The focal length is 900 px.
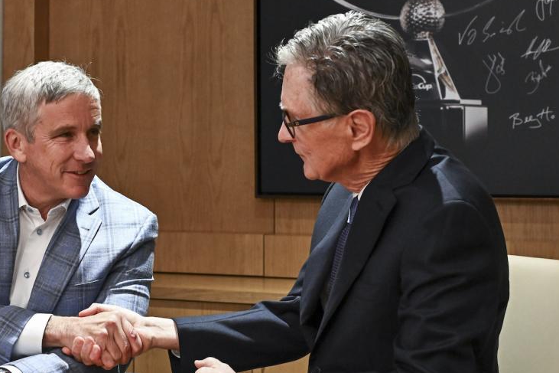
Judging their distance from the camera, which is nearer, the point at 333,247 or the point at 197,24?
the point at 333,247

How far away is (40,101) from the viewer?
2318 mm

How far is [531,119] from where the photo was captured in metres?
3.78

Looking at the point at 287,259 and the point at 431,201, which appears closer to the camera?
the point at 431,201

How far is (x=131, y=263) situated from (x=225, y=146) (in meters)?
1.97

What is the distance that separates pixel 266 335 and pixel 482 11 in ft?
7.31

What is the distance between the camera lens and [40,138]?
2.32 metres

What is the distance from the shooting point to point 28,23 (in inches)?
176

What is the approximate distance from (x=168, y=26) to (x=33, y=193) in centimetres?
213

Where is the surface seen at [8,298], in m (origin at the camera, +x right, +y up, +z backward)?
(-0.71, -0.29, -2.33)

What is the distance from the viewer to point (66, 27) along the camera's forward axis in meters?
4.56

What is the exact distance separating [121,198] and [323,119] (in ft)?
2.71

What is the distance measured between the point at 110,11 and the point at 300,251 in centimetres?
156

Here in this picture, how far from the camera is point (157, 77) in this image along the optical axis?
172 inches

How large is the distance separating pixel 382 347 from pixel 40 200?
1069 millimetres

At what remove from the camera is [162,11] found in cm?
437

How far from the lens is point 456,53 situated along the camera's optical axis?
3.87m

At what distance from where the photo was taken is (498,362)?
7.74 feet

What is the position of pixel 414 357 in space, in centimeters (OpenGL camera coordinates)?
(24, -31, -164)

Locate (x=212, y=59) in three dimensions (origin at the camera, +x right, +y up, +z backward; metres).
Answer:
(-0.32, 0.61, -4.29)

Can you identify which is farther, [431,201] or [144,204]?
[144,204]
